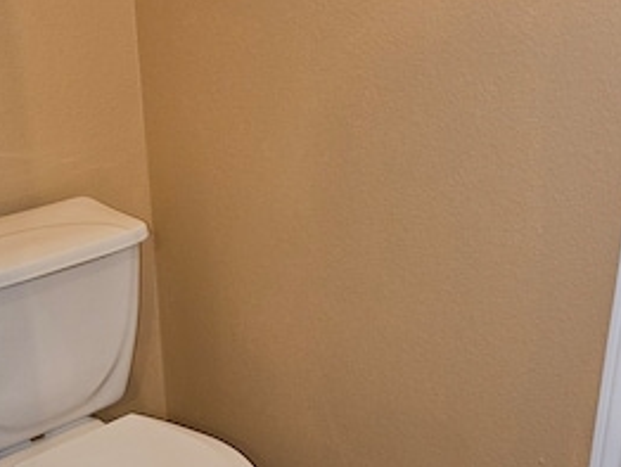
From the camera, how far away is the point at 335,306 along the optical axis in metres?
1.65

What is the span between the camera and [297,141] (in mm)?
1639

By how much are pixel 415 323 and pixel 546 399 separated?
0.25 metres

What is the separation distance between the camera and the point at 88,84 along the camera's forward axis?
186cm

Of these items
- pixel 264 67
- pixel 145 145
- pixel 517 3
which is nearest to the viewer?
pixel 517 3

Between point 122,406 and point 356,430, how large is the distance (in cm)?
63

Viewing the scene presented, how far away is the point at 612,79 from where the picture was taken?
3.93ft

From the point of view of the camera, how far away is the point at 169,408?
7.10 feet

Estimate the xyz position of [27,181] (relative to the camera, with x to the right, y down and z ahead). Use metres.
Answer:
(-0.53, -0.10, 1.82)

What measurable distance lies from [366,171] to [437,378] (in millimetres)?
336

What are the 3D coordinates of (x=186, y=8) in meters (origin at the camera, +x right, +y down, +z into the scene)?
(-0.22, -0.39, 1.78)

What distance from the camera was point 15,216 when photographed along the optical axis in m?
1.77

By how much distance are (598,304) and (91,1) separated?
1.08m

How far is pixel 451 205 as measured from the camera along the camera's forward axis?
1416 millimetres

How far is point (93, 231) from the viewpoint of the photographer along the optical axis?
169cm

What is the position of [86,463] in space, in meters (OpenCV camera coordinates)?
(-0.38, 0.39, 1.60)

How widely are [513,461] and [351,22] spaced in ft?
2.25

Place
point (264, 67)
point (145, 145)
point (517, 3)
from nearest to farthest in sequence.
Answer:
1. point (517, 3)
2. point (264, 67)
3. point (145, 145)

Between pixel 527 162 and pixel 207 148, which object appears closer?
pixel 527 162

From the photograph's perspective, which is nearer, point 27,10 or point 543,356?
point 543,356

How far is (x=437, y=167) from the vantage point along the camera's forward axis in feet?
4.66

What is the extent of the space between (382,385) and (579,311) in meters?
0.42

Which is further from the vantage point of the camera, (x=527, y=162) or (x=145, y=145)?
(x=145, y=145)
